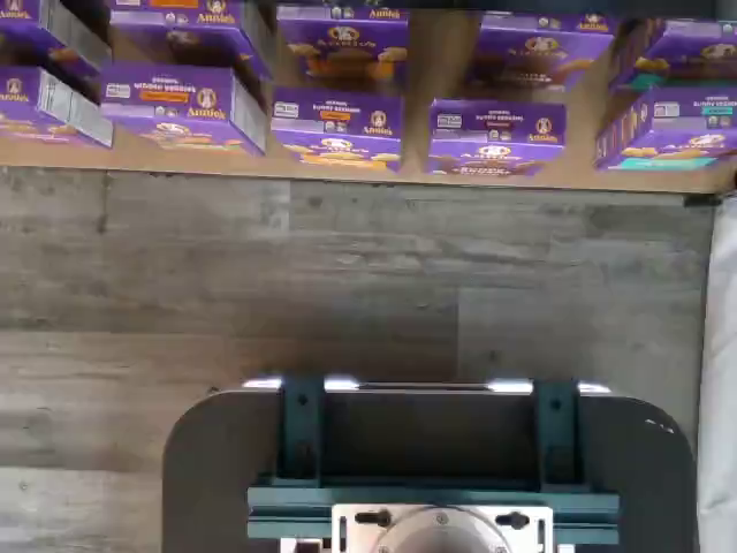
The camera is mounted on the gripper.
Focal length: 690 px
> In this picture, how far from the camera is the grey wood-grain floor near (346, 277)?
Maybe 39.2 in.
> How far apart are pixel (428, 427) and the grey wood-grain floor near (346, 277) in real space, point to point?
Roughly 14.8 in.
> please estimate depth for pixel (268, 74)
The depth is 35.9 in.
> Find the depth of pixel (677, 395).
It's roughly 38.8 in from the lens.
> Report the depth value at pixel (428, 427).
Depth: 26.2 in.
